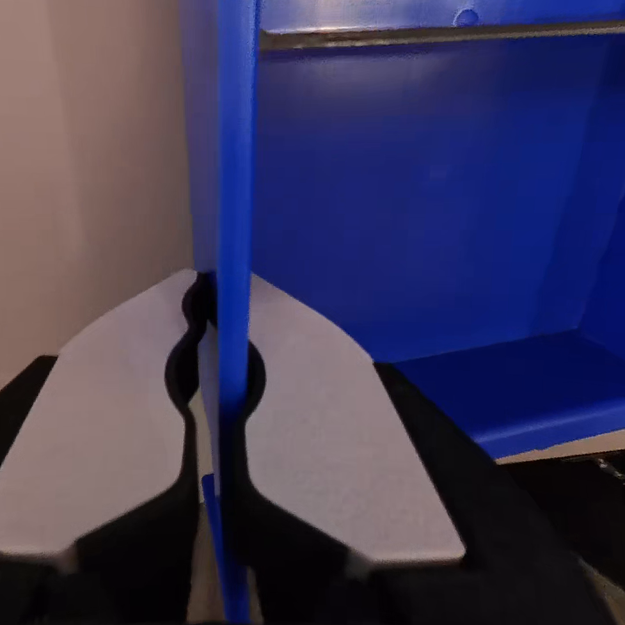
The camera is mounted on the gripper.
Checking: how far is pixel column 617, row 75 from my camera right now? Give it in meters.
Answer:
0.218
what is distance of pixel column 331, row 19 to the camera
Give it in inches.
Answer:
6.5
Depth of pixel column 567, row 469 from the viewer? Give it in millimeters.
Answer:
548
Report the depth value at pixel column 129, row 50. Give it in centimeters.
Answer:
23.5
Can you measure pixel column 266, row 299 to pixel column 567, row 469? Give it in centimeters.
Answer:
52.1
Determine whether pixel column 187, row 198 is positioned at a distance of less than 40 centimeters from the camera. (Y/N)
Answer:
Y
